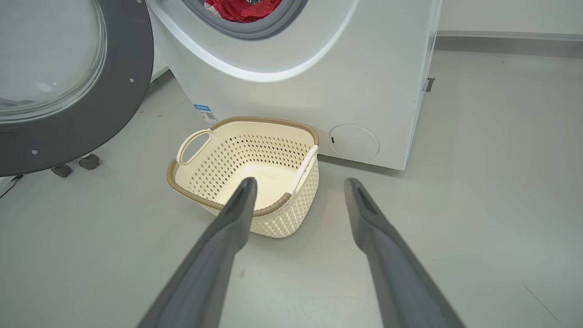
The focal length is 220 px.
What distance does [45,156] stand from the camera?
1.044 ft

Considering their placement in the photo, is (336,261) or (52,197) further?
(52,197)

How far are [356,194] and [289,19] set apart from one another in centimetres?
31.6

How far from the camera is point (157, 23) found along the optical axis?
427 mm

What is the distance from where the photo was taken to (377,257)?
7.0 cm

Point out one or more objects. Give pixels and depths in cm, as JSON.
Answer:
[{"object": "washing machine", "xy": [319, 82], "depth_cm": 36.0}]

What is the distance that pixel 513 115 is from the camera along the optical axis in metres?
0.47

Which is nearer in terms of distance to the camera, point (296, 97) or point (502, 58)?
point (296, 97)

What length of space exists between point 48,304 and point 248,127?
0.55 metres

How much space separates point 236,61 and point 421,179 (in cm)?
41.9

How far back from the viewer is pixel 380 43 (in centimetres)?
27.6

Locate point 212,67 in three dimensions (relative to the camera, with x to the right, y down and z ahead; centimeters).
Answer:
(-15.4, -19.0, 44.6)

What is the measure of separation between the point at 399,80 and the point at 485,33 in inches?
22.52

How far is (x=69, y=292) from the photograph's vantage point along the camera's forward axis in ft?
1.43

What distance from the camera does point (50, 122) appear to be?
1.027ft

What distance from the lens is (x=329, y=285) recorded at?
34.4 centimetres

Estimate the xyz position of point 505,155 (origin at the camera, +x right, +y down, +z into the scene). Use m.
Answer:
(0.420, -0.013, 0.418)

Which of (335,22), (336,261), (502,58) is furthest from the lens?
(502,58)
